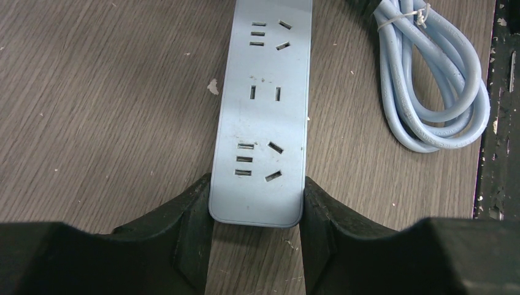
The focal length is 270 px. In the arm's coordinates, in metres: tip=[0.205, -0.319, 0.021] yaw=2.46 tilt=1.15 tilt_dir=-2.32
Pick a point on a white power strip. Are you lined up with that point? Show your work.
White power strip: pixel (259, 162)
Where the gripper would land if lowered straight down: (255, 181)
Gap right in the image ≈ -0.002 m
Gap up in the image ≈ 0.005 m
Image right, in the arm's axes = (cos(yaw), sin(yaw)) = (cos(2.46), sin(2.46)) = (-0.777, 0.630)
Image up, in the arm's axes = (-sin(yaw), cos(yaw)) = (-0.630, -0.777)
Move = gap right * image right + gap up * image up = -0.002 * (-0.777, 0.630) + 0.005 * (-0.630, -0.777) = (-0.002, -0.005) m
New position = tip + move = (0.205, -0.319) + (-0.002, -0.005) = (0.203, -0.324) m
Length of the move = sqrt((-0.002)^2 + (-0.005)^2) = 0.005 m
Lined up (within 0.02 m)? 0.005 < 0.02, so yes
